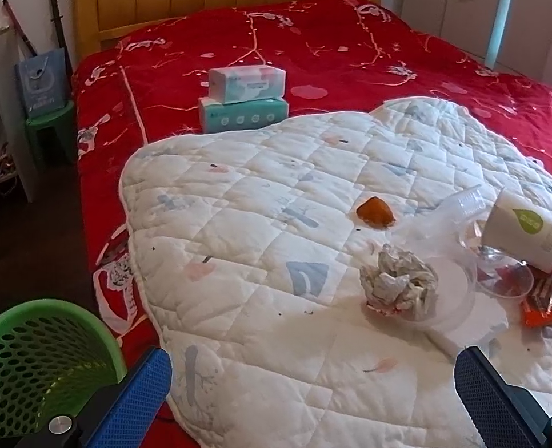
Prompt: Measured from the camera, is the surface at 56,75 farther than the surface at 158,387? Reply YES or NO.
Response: YES

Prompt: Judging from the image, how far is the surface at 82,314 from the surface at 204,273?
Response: 191 mm

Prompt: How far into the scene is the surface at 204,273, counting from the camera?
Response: 320 mm

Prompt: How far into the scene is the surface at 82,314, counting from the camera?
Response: 373 mm

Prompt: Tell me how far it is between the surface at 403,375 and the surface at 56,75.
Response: 1739 mm

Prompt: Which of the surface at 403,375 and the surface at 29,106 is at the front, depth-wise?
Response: the surface at 403,375

